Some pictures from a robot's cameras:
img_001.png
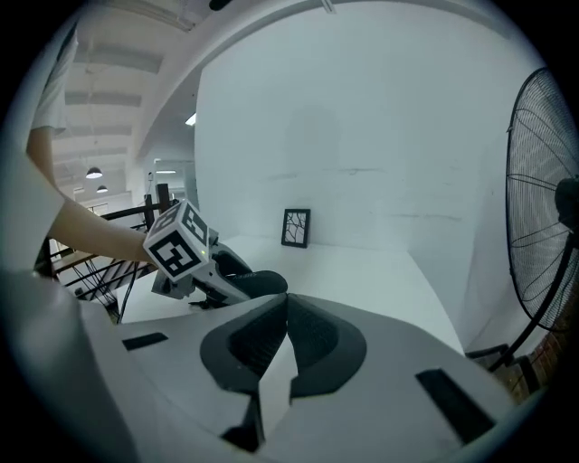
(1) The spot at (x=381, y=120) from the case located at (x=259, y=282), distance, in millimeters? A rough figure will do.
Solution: roughly 608 mm
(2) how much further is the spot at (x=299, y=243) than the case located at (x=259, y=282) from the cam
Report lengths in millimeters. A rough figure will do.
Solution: roughly 285 mm
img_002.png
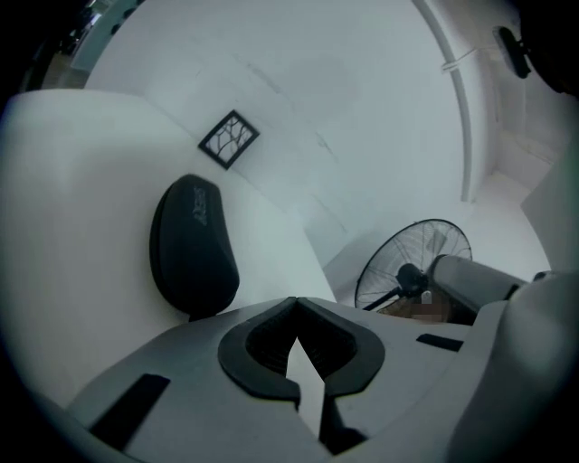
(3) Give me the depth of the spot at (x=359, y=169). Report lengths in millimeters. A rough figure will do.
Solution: roughly 503 mm
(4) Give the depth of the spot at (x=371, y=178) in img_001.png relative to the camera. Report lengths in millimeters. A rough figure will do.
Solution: roughly 409 mm
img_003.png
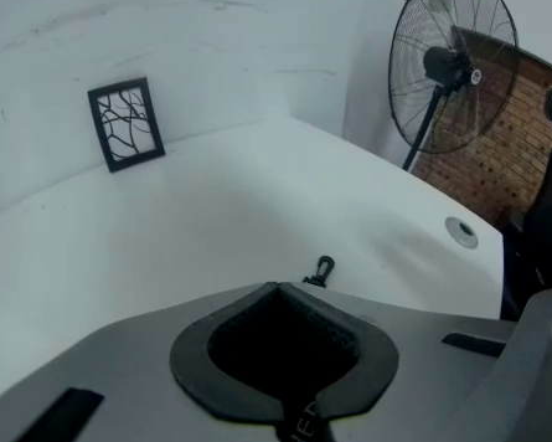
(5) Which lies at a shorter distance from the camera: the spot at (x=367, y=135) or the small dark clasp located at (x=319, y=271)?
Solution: the small dark clasp located at (x=319, y=271)
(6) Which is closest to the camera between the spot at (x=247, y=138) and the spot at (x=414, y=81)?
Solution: the spot at (x=247, y=138)
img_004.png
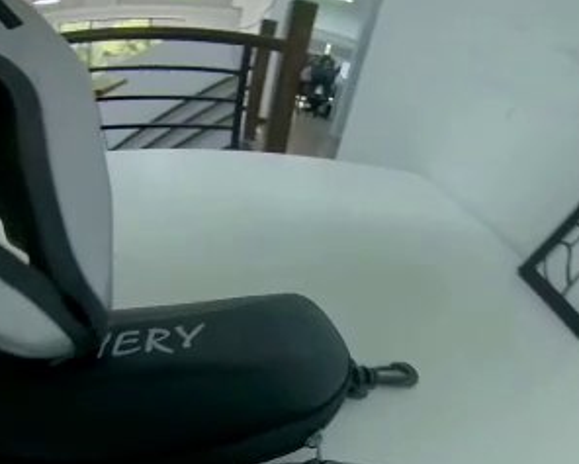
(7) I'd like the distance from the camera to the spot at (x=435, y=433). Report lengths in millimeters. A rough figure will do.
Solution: roughly 125 mm
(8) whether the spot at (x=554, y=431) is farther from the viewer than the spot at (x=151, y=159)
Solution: no
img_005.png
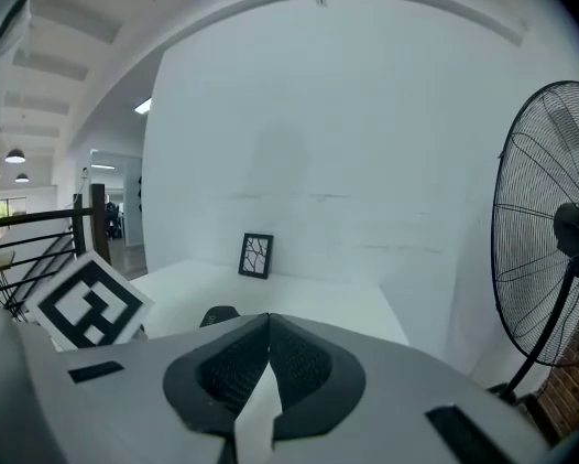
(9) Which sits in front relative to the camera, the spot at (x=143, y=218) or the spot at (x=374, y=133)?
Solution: the spot at (x=374, y=133)
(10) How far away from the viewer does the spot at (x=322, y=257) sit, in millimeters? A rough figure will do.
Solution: roughly 555 mm
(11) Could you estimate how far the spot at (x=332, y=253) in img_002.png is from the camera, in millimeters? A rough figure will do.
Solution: roughly 744 mm
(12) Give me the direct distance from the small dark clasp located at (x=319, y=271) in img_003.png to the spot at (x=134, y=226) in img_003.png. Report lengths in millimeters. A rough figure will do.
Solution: roughly 231 mm
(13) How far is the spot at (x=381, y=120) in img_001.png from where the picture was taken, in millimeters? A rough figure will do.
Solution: roughly 338 mm
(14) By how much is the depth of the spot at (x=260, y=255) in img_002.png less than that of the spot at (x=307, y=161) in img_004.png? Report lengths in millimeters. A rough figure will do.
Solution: 240 mm
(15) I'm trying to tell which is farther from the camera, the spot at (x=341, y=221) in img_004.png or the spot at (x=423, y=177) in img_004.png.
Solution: the spot at (x=423, y=177) in img_004.png
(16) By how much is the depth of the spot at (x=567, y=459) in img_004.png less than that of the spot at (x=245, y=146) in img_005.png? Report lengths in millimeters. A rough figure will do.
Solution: 469 mm
